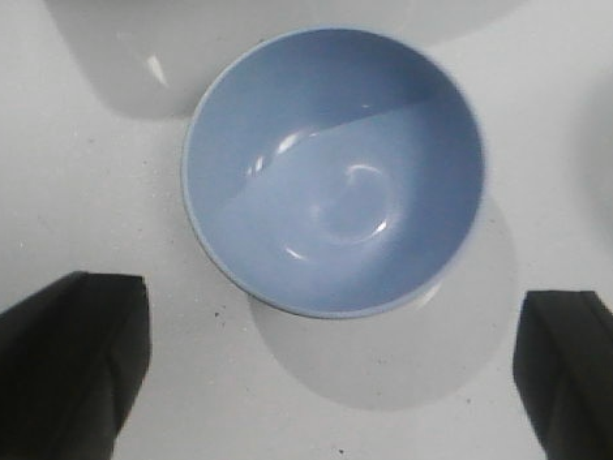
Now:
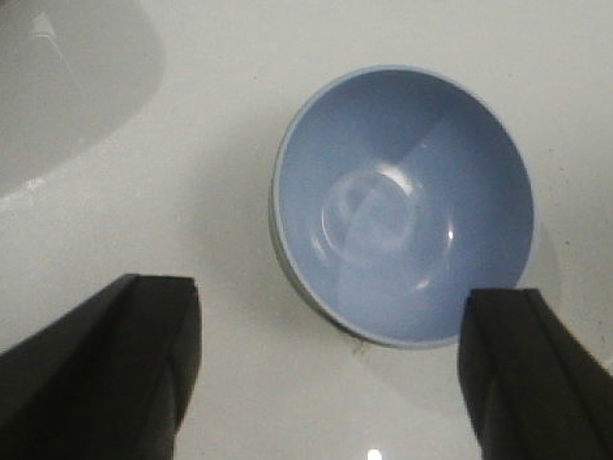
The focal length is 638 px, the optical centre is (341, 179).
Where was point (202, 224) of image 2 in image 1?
[569, 135]
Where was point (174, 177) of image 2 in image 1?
[547, 83]
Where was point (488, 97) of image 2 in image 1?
out of view
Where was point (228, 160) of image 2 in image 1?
[608, 79]
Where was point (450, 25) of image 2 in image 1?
out of view
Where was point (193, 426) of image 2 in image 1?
hidden
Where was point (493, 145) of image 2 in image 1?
out of view
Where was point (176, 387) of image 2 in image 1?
on the gripper
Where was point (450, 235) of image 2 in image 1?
out of view
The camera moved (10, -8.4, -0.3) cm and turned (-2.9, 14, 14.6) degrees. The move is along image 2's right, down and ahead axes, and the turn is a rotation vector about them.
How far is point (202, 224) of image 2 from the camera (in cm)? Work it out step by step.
Match in image 1: (569, 135)
Lens distortion: small
Without the rotation = (569, 135) rotated by (2.9, -14, -14.6) degrees = (385, 71)
Disparity in x = 385 − 202 = 183 px
Pixels from centre = 385 − 341 = 44 px
Depth = (focal length × move right − pixels from centre × move ahead) ÷ disparity = (638 × 10 − 44 × (-0.3)) ÷ 183 = (6380 − (-13.2)) ÷ 183 = 6393.2 ÷ 183 = 34.9 cm
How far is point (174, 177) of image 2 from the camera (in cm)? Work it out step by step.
Match in image 1: (547, 83)
Lens distortion: small
Without the rotation = (547, 83) rotated by (2.9, -14, -14.6) degrees = (354, 27)
Disparity in x = 354 − 174 = 180 px
Pixels from centre = 354 − 341 = 13 px
Depth = (focal length × move right − pixels from centre × move ahead) ÷ disparity = (638 × 10 − 13 × (-0.3)) ÷ 180 = (6380 − (-3.9)) ÷ 180 = 6383.9 ÷ 180 = 35.5 cm
